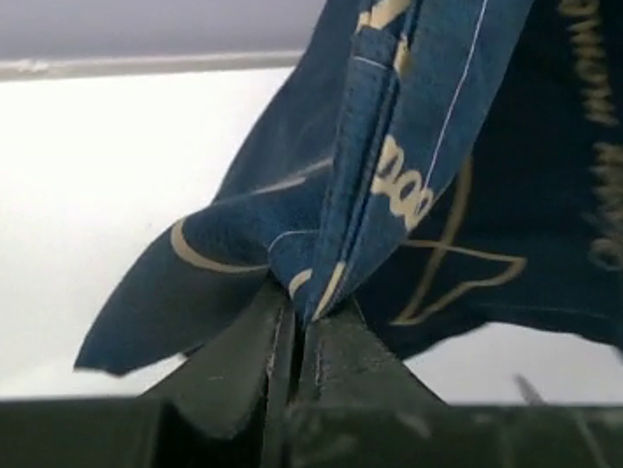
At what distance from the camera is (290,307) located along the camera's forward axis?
0.394 ft

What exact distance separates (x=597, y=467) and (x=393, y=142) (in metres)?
0.090

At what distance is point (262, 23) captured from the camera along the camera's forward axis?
2.608 ft

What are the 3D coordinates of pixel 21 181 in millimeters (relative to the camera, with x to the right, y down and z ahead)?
(-251, -46, 602)

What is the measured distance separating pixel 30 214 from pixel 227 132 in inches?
9.23

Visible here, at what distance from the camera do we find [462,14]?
4.63 inches

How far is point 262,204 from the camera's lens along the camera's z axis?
13.7cm

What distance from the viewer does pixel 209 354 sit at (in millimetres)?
99

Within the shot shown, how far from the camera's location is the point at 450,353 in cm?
63.7

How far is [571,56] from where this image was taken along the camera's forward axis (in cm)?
16.6

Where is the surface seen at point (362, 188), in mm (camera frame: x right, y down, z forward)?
(9, -8, 120)

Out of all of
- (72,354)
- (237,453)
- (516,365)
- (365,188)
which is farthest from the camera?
(516,365)

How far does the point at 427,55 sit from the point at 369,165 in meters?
0.021

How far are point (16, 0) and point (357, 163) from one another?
61.6 centimetres

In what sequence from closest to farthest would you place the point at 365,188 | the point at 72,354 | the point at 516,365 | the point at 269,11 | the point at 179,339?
the point at 365,188, the point at 179,339, the point at 72,354, the point at 516,365, the point at 269,11

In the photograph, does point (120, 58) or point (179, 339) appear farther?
point (120, 58)

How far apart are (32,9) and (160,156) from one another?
18.0 cm

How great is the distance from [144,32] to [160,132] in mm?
114

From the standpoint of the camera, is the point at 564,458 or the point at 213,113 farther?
the point at 213,113

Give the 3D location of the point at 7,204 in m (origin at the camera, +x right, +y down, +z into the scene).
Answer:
(-0.253, -0.025, 0.580)

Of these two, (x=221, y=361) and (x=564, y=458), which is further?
(x=221, y=361)

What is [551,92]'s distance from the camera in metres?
0.172

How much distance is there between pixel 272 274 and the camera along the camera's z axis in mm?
138
